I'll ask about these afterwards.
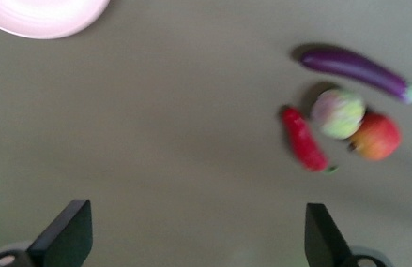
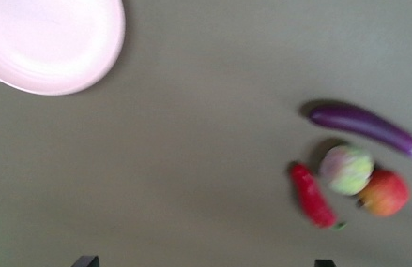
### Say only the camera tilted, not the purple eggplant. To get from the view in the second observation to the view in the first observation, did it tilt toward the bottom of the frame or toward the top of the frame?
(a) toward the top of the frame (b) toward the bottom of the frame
b

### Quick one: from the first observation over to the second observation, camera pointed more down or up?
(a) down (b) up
b

